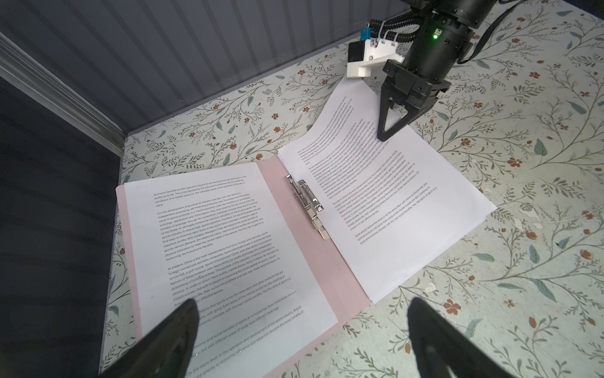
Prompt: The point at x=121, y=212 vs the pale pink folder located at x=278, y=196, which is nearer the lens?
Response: the point at x=121, y=212

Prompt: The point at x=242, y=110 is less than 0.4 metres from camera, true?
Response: no

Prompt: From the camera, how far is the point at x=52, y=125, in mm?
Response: ~453 millimetres

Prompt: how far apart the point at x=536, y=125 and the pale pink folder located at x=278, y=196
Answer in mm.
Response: ~469 millimetres

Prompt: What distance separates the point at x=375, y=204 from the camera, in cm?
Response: ~36.0 centimetres

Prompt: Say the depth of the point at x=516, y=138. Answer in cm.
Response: ~36.7 centimetres

